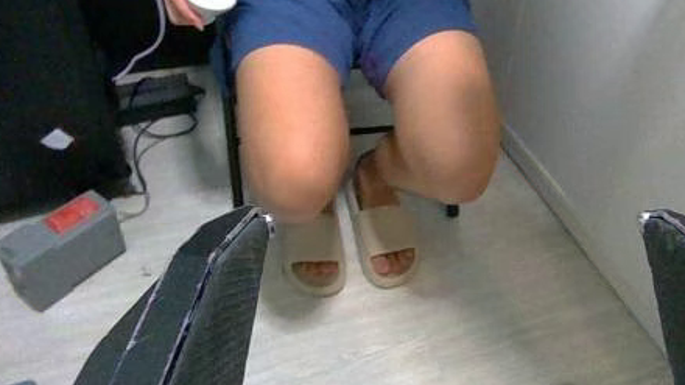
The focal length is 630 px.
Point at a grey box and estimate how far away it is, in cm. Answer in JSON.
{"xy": [58, 247], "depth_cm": 98.4}
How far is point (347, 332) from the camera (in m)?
1.047
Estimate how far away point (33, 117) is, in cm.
100.5
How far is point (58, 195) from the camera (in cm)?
112.5
